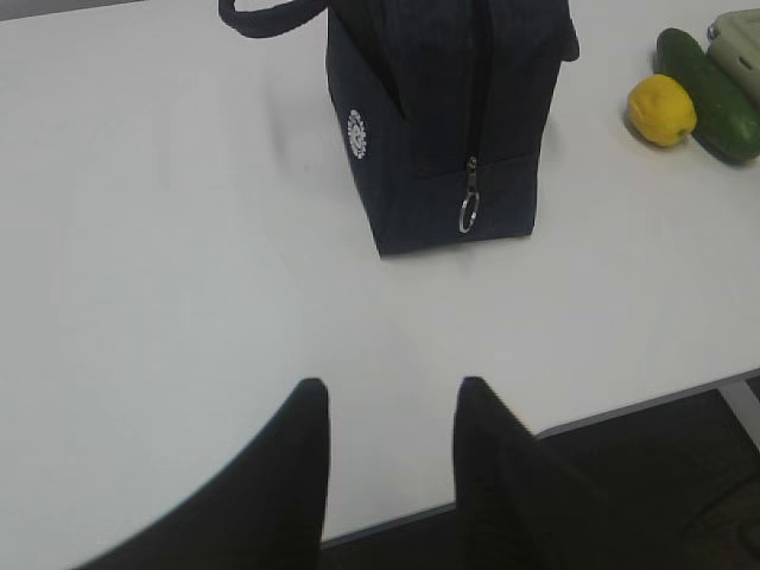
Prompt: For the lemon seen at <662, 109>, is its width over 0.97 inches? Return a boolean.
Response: true

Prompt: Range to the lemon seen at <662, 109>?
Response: about 18.6 inches

